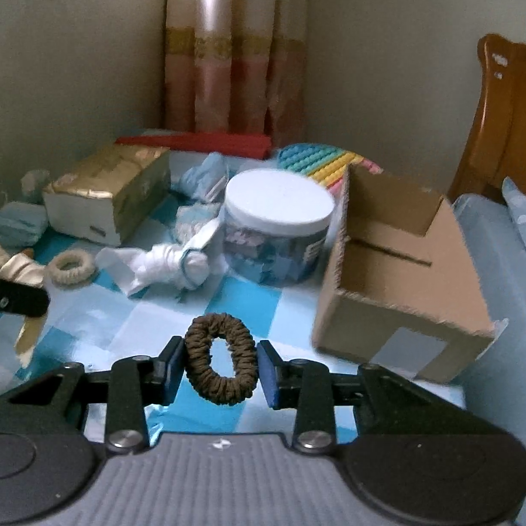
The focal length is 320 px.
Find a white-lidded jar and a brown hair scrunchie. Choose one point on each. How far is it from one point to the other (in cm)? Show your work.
White-lidded jar: pixel (276, 212), depth ≈ 24.8 cm
Brown hair scrunchie: pixel (219, 389), depth ≈ 13.5 cm
Gap in the image plane ≈ 10.8 cm
Depth gap = 24.8 − 13.5 = 11.3 cm
Distance = √(gap in the image plane² + depth gap²) = √(10.8² + 11.3²) = 15.6 cm
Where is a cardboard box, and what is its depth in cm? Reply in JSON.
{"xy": [99, 203], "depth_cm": 27.8}
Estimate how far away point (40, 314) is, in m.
0.153
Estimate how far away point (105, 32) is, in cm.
41.5
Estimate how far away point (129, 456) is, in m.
0.054
